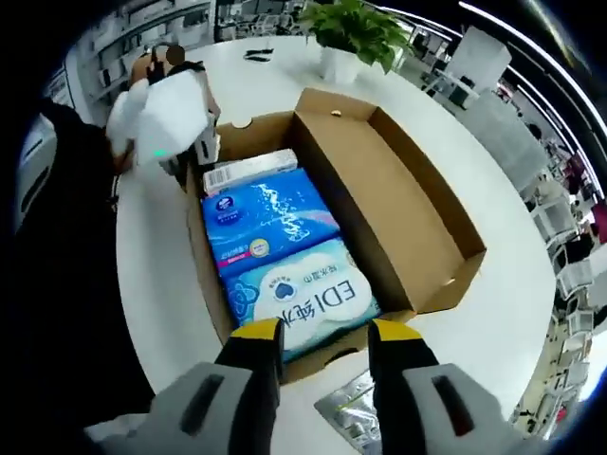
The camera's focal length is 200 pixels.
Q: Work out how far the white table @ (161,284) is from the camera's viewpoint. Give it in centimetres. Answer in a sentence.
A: It's roughly 20.1 cm from the lens.
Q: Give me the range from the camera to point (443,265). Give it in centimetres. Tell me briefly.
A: 20.8 cm or so.
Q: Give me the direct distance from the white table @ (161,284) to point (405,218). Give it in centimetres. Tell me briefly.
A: Approximately 32.4 cm.
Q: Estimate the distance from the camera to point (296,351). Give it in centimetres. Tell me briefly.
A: About 15.2 cm from the camera.
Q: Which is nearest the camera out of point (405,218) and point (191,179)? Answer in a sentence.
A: Point (191,179) is closer to the camera.
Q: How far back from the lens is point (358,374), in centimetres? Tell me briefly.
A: Estimated at 19.7 cm.
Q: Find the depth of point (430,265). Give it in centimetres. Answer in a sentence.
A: I'd estimate 19.9 cm.
